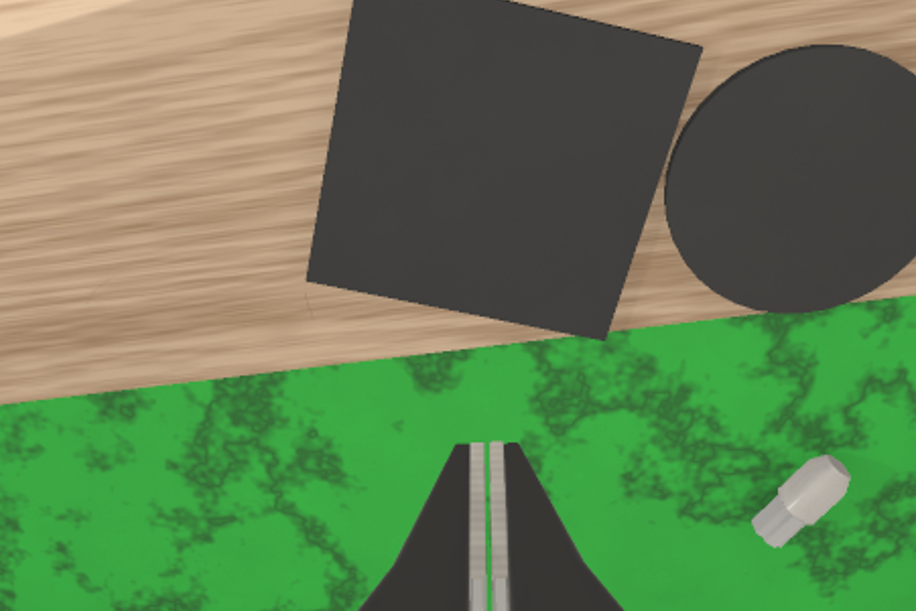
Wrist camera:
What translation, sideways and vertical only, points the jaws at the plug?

Right: 11.1 cm / down: 12.0 cm.

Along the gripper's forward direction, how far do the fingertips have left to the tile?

13.4 cm.

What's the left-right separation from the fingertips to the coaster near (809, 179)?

Right: 9.8 cm.

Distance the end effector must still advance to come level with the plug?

12.3 cm.

